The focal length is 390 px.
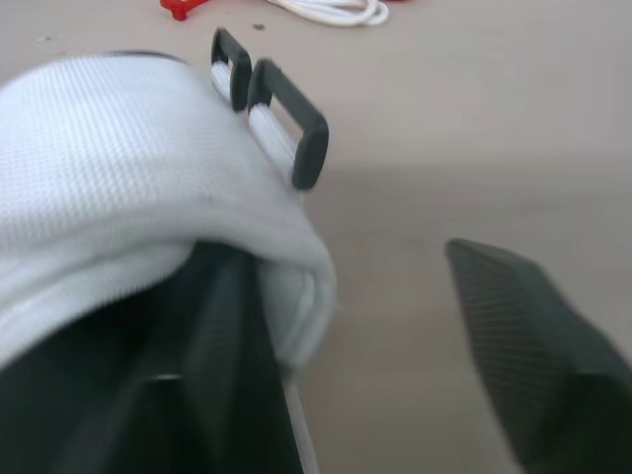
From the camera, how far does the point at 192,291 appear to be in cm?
6.7

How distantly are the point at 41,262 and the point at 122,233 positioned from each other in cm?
1.3

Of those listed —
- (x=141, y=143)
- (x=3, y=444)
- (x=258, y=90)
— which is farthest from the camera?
(x=258, y=90)

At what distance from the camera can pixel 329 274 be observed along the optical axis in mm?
93

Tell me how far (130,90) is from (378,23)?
21.0 centimetres

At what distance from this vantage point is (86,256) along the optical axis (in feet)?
0.22

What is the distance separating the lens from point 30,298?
0.06 m

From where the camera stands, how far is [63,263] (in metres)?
0.07

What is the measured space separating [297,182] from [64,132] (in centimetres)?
5.2

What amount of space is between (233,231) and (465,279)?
5.3cm

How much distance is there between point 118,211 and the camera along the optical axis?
67 mm

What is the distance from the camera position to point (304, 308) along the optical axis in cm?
9.3

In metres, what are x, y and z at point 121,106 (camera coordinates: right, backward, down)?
(-0.045, -0.089, -0.030)

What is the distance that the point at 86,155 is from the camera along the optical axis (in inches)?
2.82

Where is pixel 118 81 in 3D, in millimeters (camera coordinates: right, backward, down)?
(-52, -99, -40)

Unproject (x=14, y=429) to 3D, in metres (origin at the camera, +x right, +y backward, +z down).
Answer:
(-0.044, -0.056, 0.028)

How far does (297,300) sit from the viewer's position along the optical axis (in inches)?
3.59

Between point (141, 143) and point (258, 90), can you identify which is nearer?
point (141, 143)

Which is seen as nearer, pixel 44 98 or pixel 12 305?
pixel 12 305

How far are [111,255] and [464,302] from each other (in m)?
0.08

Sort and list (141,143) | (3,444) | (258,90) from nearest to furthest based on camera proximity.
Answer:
(3,444) → (141,143) → (258,90)
